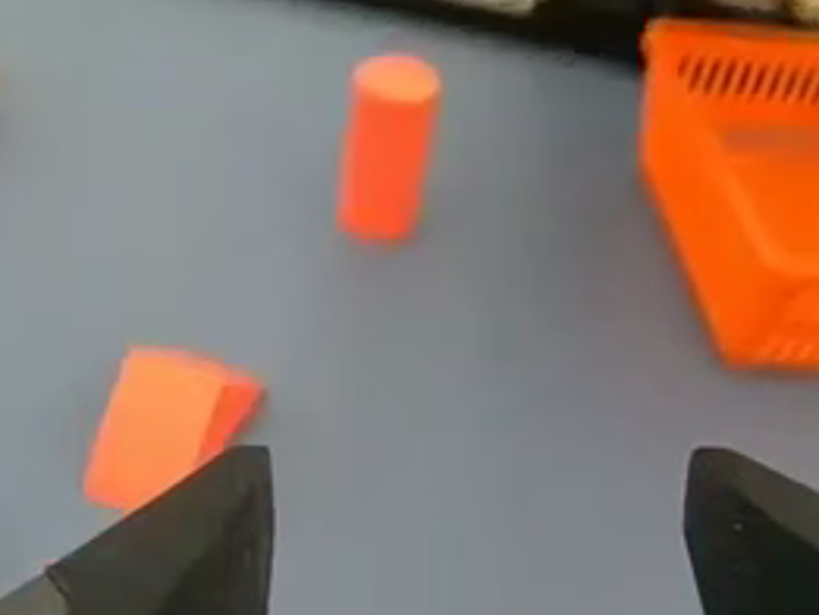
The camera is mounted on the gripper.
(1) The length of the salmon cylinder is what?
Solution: 6.7 cm
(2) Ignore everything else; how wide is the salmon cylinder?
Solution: 2.8 cm
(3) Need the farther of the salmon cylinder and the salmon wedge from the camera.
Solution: the salmon cylinder
